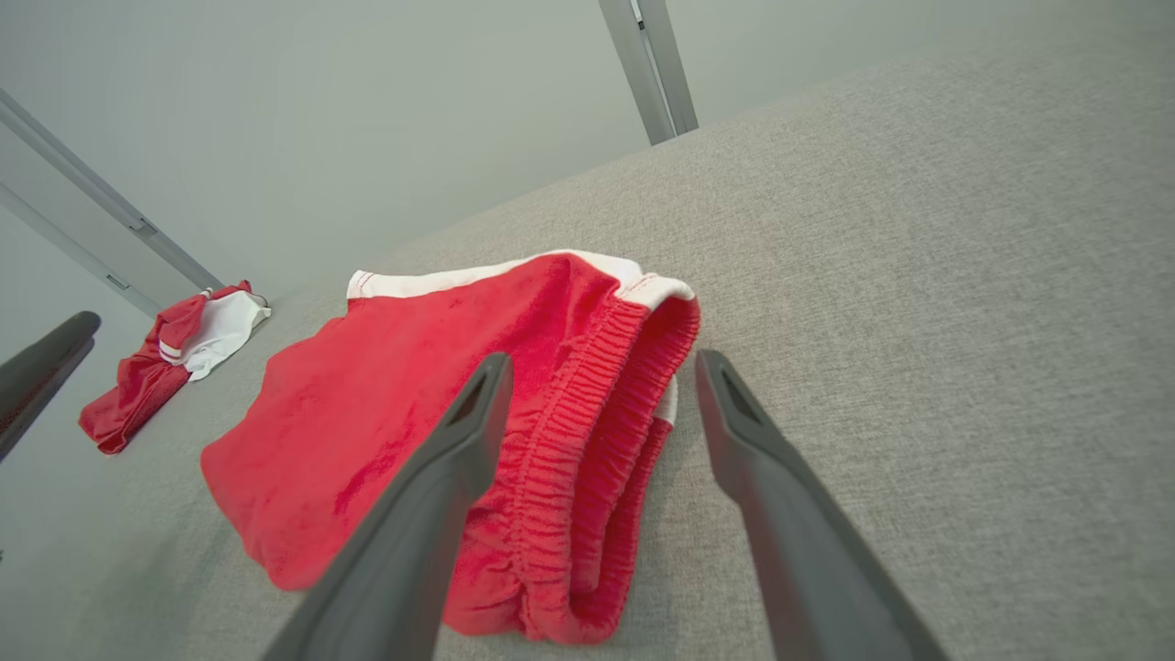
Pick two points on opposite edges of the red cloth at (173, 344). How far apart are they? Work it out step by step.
Actual size ≈ 21.1 cm
Edges: (96, 441), (218, 290)
Size in pixels = √((218 − 96)² + (441 − 290)²) = 194 px
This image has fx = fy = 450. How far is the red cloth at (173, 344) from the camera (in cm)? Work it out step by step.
Depth = focal length × actual size / size in pixels = 450 × 21.1 / 194 = 48.9 cm
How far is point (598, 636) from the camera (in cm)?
12.4
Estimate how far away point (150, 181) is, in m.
0.809
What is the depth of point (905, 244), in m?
0.187
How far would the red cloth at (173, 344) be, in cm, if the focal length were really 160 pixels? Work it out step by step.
Depth = focal length × actual size / size in pixels = 160 × 21.1 / 194 = 17.4 cm
